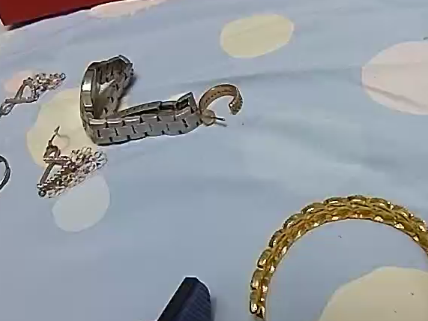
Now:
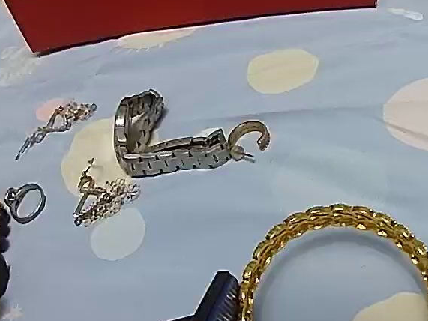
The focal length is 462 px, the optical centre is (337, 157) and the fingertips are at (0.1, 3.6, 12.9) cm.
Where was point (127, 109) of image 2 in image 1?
[94, 75]
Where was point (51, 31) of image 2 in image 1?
[22, 2]
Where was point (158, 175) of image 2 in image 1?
[125, 141]
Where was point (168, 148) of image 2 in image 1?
[135, 113]
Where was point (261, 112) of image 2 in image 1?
[234, 76]
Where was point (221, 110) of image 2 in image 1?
[192, 75]
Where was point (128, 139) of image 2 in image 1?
[94, 105]
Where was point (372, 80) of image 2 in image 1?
[350, 44]
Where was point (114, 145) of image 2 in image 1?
[80, 112]
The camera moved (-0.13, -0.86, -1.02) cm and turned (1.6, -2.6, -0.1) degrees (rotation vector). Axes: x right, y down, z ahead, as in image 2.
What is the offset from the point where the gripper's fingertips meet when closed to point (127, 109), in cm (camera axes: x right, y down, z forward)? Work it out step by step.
Match in image 1: (94, 75)
Lens distortion: too large to triangulate
Estimated depth ≈ 18.9 cm
Right of the camera ≈ -9.3 cm
Down from the camera ≈ -2.1 cm
Offset = (right, down, depth) - fingertips = (-9.3, -2.1, 18.9) - (0.1, 3.6, 12.9) = (-9.4, -5.7, 6.0) cm
Between the fingers? no
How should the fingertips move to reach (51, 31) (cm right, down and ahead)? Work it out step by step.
Match in image 1: (22, 2)
Lens distortion: too large to triangulate
Estimated depth ≈ 25.4 cm
Right of the camera ≈ -18.8 cm
Down from the camera ≈ -8.3 cm
Offset = (right, down, depth) - fingertips = (-18.8, -8.3, 25.4) - (0.1, 3.6, 12.9) = (-18.9, -11.9, 12.5) cm
Between the fingers? no
